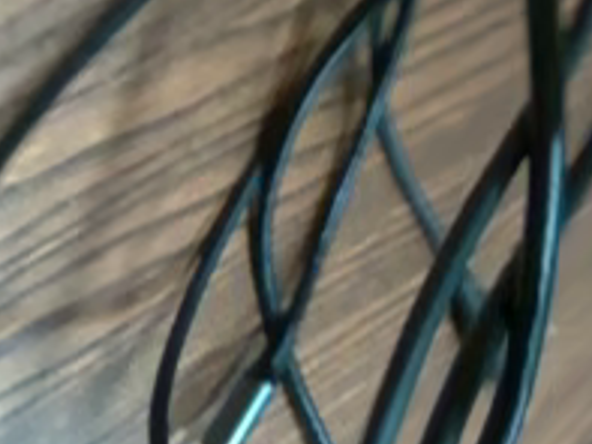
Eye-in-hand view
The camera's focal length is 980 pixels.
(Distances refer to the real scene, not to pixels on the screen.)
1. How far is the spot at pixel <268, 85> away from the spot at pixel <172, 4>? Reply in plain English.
I get 3.3 centimeters.
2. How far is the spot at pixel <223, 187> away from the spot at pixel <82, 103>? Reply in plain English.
I get 4.4 centimeters.
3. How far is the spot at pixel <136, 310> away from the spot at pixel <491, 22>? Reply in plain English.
I get 13.8 centimeters.
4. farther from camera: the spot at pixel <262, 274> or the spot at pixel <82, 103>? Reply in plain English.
the spot at pixel <262, 274>
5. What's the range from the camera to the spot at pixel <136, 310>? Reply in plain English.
Maybe 23.0 centimeters.
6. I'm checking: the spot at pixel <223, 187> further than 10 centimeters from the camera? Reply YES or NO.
YES
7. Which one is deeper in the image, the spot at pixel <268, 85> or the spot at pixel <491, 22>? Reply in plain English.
It's the spot at pixel <491, 22>.
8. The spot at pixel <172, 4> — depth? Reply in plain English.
I'd estimate 22.6 centimeters.
